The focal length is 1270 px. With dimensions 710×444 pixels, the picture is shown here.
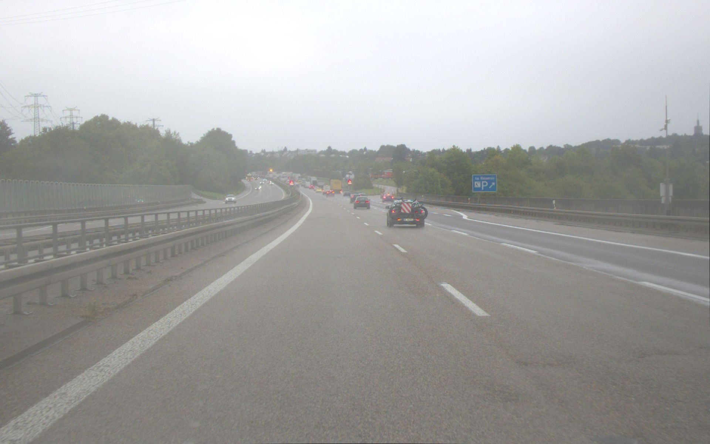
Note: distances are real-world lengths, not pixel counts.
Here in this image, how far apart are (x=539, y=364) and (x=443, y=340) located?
80.6 inches

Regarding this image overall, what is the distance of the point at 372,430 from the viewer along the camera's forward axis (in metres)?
8.40

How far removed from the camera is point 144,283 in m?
20.8

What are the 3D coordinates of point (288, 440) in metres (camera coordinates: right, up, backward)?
(-0.41, -1.40, -8.00)

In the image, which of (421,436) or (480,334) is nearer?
(421,436)

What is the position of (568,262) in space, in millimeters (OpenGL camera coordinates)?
(5044, -1032, -29539)

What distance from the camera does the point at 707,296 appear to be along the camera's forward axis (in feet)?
63.7

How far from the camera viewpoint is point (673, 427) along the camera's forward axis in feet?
27.7

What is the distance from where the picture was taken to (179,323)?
15249 millimetres

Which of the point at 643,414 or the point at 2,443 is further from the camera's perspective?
the point at 643,414

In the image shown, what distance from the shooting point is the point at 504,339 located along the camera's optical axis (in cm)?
1366

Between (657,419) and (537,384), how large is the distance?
175 cm

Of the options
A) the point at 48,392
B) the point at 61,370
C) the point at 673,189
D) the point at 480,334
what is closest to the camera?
the point at 48,392

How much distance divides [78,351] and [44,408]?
3463mm

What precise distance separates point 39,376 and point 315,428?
3.34m

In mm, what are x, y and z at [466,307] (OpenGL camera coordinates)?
(1572, -1234, -17574)

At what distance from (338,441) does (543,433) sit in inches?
55.1

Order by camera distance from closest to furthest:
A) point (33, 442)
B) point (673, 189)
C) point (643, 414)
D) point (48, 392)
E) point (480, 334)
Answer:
point (33, 442) < point (643, 414) < point (48, 392) < point (480, 334) < point (673, 189)

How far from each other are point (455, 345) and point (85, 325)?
425cm

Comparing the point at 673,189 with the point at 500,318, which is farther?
the point at 673,189

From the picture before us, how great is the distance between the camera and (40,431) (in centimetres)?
823

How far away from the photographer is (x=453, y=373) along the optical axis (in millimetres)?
10968

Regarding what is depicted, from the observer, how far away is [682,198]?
2251 inches
